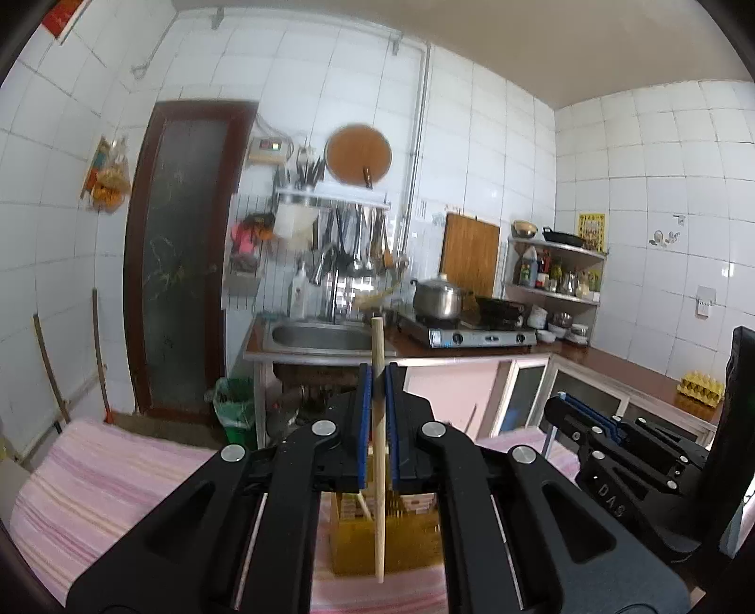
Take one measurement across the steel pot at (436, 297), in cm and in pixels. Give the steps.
Actual span ≈ 23.2 cm
Edge pixels: (414, 296), (463, 296)
Span in pixels = 463 − 414 = 49 px
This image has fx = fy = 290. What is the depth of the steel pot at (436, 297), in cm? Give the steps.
Depth = focal length × actual span ÷ span in pixels = 290 × 23.2 ÷ 49 = 137.3 cm
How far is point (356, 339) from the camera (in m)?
1.273
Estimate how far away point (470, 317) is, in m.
1.585
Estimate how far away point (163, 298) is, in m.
1.273
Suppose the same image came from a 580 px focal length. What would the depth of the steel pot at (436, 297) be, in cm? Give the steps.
Depth = focal length × actual span ÷ span in pixels = 580 × 23.2 ÷ 49 = 274.6 cm
